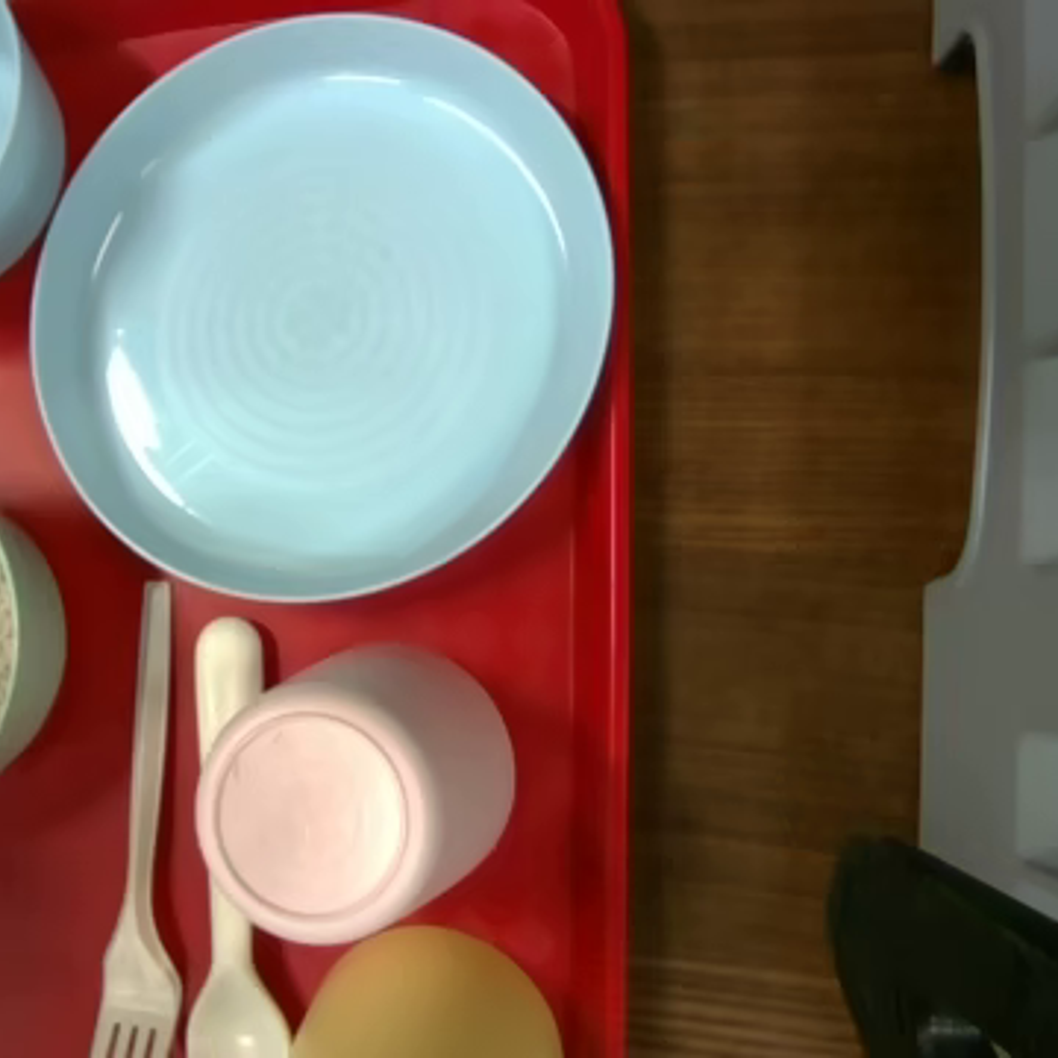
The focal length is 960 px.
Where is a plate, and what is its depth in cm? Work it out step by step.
Location: (324, 289)
Edge pixels: (106, 523), (536, 93)
Size in the image = √((536 - 106)² + (523 - 93)²) = 608 px
Real size ≈ 18.7 cm
Depth = focal length × real size / size in the image = 960 × 18.7 / 608 = 29.5 cm
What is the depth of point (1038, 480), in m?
0.211
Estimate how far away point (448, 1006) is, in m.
0.243
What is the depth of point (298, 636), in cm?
30.1
